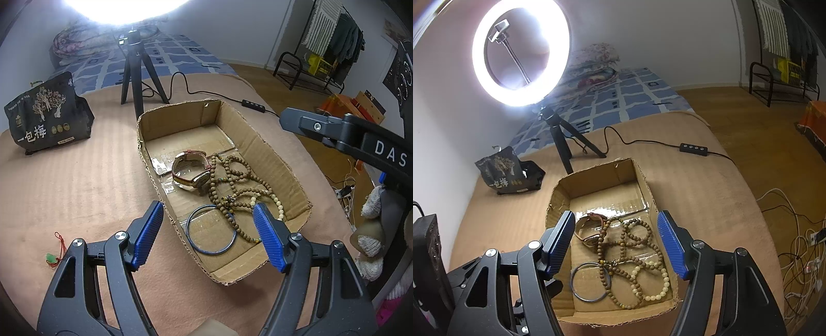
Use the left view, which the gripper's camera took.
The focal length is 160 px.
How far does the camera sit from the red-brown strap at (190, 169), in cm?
~25 centimeters
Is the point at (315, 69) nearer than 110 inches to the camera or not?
Yes
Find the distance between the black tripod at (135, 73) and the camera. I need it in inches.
~9 inches
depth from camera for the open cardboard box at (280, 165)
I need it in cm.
~23 centimeters
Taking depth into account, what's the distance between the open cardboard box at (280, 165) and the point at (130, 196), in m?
~0.23 meters
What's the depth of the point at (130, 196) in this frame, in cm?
~21 centimeters
